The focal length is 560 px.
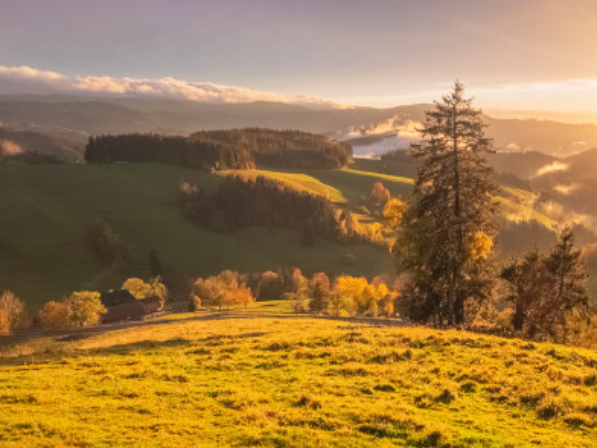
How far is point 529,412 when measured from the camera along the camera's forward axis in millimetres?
21648

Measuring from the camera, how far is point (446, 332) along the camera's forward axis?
120 ft

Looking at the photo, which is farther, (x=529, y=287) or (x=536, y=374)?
(x=529, y=287)

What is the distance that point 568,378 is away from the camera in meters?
25.8

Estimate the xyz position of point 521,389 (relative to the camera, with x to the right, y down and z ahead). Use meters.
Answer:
(10.04, 7.46, 23.89)

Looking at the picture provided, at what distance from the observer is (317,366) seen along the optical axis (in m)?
28.1

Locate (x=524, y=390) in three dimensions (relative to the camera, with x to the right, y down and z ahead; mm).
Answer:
(10068, 7447, 23635)

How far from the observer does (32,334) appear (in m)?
56.8

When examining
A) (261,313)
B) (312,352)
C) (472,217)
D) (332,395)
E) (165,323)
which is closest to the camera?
(332,395)

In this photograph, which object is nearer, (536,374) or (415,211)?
(536,374)

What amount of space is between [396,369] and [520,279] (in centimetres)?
2898

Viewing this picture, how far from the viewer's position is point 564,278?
48.6 meters

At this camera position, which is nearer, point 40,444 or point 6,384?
point 40,444

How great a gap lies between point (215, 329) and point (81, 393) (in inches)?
801

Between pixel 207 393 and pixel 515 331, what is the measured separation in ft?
111

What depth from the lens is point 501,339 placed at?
116 feet

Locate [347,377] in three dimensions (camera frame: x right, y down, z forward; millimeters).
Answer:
(2514, 7313, 26111)

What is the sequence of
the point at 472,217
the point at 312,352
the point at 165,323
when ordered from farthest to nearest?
the point at 165,323 > the point at 472,217 > the point at 312,352

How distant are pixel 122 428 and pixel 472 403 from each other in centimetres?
1340

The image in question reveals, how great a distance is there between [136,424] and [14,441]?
3.56 m

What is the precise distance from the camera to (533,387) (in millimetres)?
23970

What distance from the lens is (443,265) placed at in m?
46.4

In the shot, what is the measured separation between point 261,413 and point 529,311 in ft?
121
